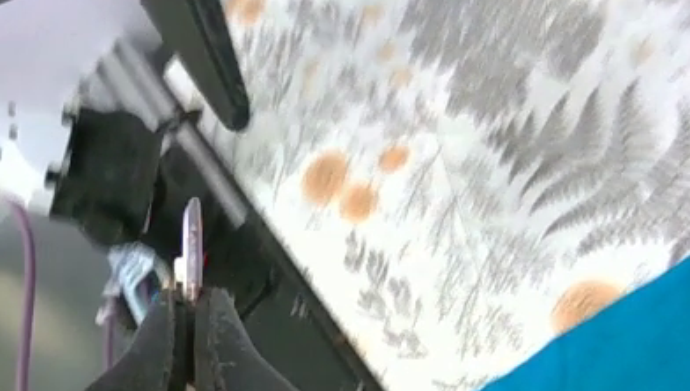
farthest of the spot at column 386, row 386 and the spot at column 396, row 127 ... The spot at column 396, row 127.
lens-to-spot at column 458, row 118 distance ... 52.7 centimetres.
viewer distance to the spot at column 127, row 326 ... 61.7 centimetres.
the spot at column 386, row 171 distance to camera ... 54.0 centimetres.
